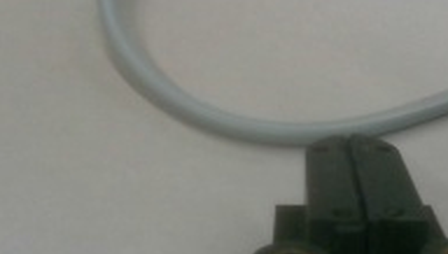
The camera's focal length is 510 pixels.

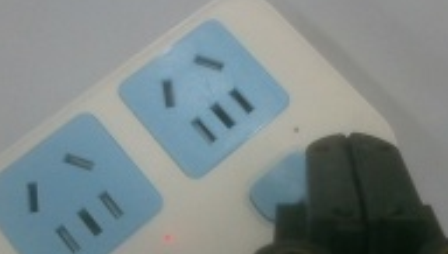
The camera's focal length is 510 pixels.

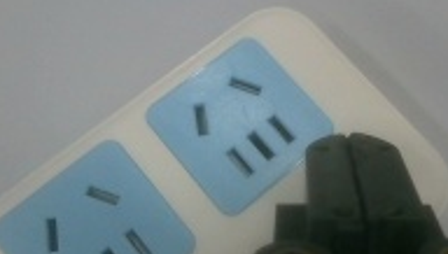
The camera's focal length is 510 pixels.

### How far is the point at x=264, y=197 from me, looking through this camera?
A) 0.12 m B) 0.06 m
A

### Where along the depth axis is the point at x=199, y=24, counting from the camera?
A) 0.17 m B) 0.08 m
A

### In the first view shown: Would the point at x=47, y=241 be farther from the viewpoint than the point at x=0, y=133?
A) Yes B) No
B

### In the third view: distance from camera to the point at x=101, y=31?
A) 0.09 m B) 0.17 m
B

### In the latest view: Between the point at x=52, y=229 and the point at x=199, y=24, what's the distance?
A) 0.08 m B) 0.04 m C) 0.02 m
A

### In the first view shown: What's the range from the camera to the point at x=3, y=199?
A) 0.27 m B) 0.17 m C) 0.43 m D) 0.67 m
B

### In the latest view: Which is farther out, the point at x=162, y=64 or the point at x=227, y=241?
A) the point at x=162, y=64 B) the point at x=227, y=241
A

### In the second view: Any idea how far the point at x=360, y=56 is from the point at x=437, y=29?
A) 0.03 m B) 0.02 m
A

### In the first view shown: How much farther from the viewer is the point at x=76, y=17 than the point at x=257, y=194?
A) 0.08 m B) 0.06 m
B

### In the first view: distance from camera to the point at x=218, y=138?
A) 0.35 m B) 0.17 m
B

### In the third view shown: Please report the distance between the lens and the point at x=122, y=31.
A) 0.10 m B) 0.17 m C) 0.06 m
B

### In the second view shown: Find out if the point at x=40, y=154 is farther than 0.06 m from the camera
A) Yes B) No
A

